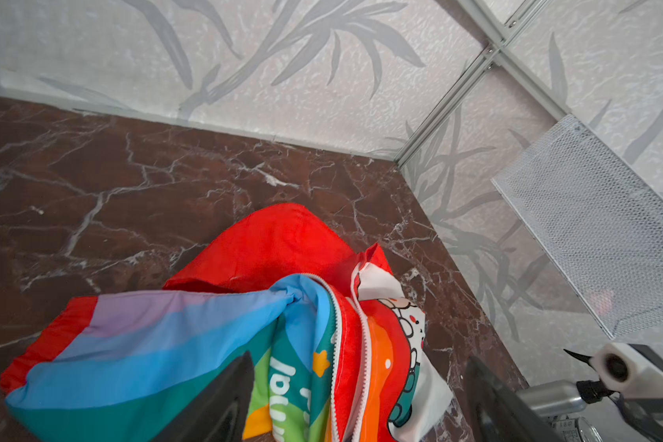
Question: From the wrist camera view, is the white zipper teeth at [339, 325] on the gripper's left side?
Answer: yes

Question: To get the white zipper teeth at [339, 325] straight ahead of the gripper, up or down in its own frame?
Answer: In gripper coordinates, the vertical direction toward the white zipper teeth at [339, 325] is down.

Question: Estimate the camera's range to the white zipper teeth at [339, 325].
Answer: Seen from the camera, the white zipper teeth at [339, 325] lies at a depth of 276 millimeters.

